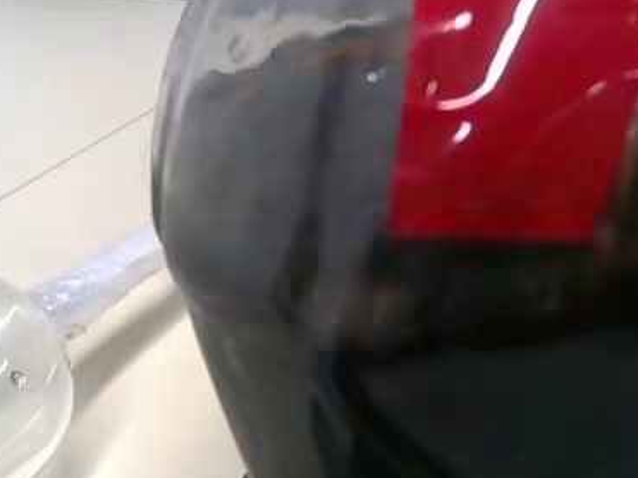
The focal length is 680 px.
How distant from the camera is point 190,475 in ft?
0.56

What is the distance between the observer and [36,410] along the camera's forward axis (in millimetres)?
154

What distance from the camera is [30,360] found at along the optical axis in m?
0.15

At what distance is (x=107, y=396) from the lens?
0.641 ft

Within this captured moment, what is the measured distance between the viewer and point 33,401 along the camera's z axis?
15.3 cm
